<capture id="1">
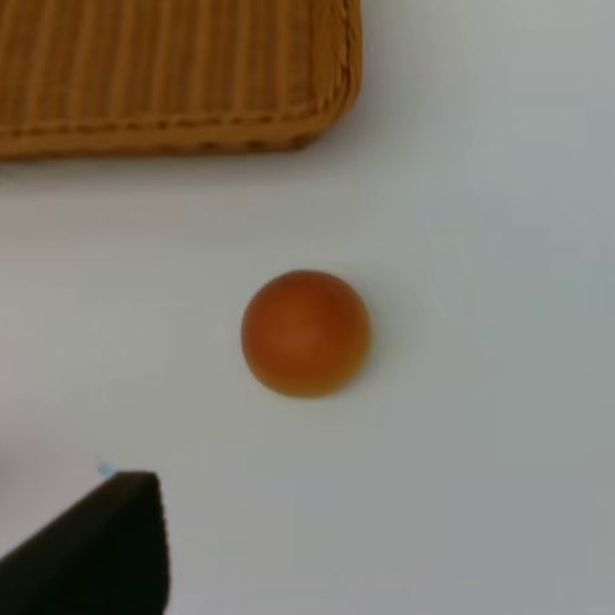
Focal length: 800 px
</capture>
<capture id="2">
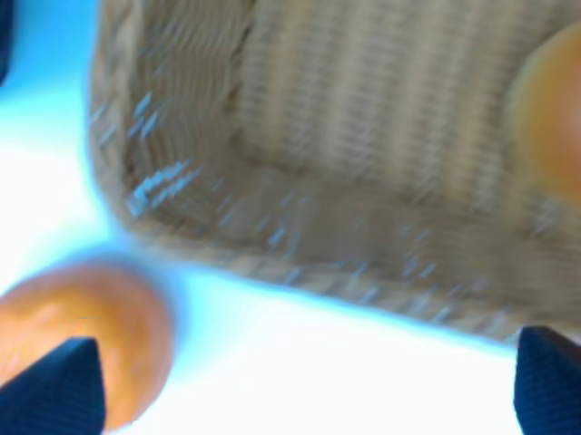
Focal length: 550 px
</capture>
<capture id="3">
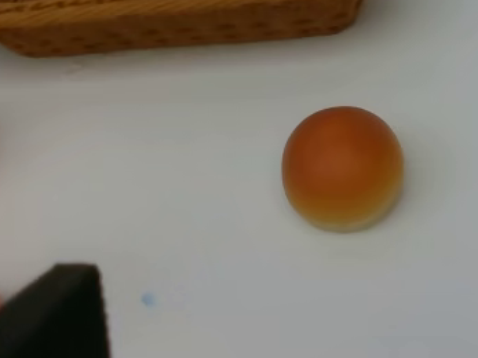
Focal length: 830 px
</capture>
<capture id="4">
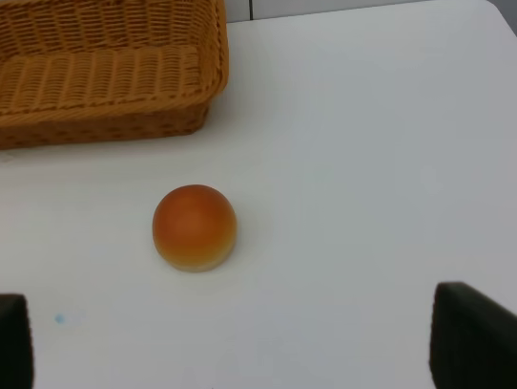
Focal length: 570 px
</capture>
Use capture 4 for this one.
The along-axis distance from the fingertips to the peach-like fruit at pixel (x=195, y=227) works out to 270 mm.
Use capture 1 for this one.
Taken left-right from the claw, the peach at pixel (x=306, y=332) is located 55 mm to the left.
